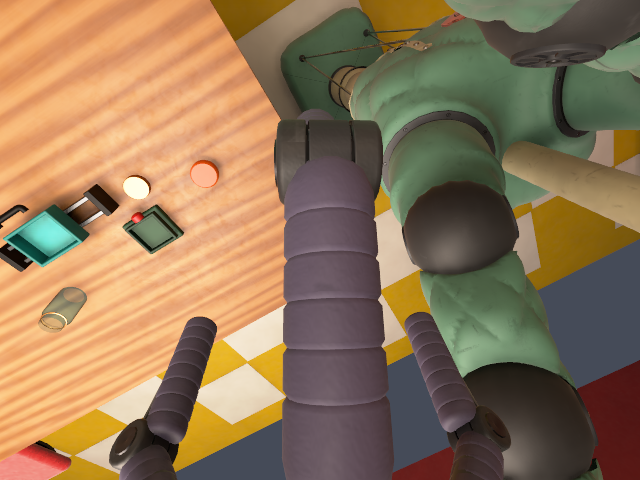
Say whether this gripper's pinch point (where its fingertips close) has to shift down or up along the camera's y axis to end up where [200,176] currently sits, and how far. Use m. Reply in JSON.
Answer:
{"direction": "up", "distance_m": 0.171}

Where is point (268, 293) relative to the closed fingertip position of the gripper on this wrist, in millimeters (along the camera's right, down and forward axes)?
(-164, 160, 884)

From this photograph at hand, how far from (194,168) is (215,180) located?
5.5 cm

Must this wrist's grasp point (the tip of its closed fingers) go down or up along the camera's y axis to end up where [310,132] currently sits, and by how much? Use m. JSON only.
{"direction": "up", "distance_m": 0.030}

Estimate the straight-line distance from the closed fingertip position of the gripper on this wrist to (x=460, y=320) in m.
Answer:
0.216

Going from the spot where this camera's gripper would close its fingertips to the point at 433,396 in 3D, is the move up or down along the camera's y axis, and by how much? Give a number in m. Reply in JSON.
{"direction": "down", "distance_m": 0.045}

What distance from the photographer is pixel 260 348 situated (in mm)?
2429

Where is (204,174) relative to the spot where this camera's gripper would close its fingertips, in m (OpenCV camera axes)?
(-0.282, -0.175, 0.640)

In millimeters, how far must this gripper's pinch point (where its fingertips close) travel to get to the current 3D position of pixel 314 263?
91

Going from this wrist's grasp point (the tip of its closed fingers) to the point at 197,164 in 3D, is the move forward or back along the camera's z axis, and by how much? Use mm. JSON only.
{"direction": "forward", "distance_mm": 626}

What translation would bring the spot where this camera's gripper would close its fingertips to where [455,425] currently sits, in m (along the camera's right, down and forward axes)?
(0.050, 0.050, -0.022)

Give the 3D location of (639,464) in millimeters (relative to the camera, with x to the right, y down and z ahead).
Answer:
(3046, 2141, 2975)

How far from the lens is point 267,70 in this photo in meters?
1.506

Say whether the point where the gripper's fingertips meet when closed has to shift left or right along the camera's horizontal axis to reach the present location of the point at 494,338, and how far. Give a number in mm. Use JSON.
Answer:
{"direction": "right", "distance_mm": 155}

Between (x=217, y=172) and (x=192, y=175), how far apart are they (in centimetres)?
6.0

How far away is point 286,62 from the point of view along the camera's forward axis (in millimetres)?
1357

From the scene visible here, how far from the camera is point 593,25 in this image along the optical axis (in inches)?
5.55

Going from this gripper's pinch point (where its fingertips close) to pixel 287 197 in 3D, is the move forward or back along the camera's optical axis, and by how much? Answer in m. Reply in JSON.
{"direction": "back", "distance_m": 0.085}

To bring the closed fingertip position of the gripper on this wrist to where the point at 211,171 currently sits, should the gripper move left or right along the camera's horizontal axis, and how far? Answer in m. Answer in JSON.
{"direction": "left", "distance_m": 0.265}

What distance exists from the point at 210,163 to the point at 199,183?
0.192ft
